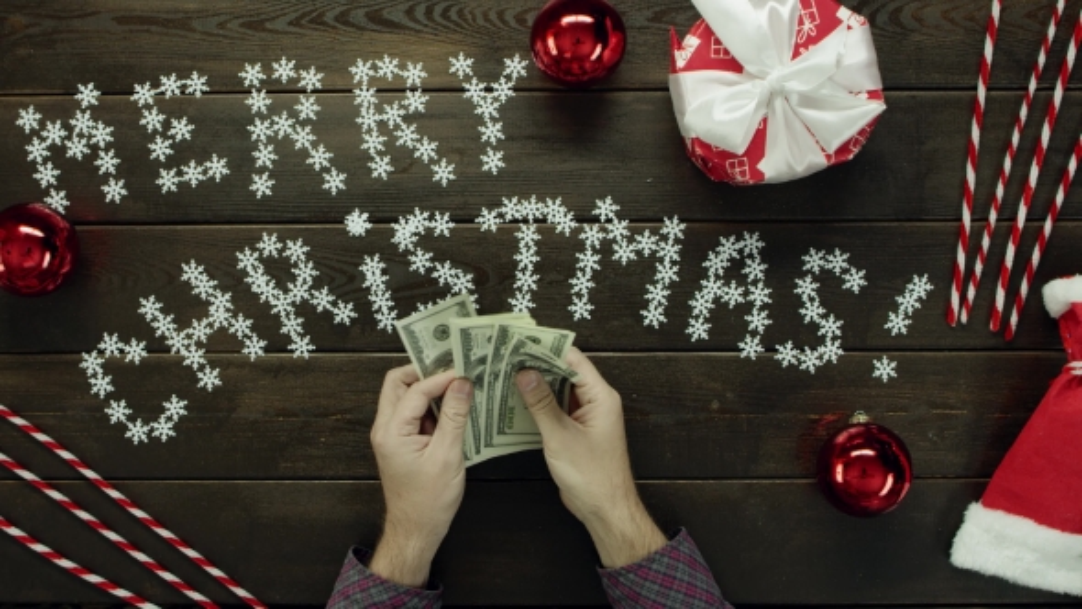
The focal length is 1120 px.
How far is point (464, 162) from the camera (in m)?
1.01
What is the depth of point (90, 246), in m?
1.02
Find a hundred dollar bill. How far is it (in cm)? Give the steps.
Position in the image: (475, 365)
Endpoints: (468, 459), (481, 316)
Size in the image = √((481 − 468)² + (459 − 316)²) = 144 px
True size ≈ 11.9 cm
Depth = focal length × true size ÷ size in the image = 1120 × 11.9 ÷ 144 = 92.6 cm
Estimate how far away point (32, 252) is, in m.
0.96
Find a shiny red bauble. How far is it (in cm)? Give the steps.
Position in the image: (864, 468)
Endpoints: (853, 415), (875, 514)
Size in the image = √((875 − 853)² + (514 − 415)²) = 101 px
True size ≈ 8.7 cm
Depth = focal length × true size ÷ size in the image = 1120 × 8.7 ÷ 101 = 96.5 cm
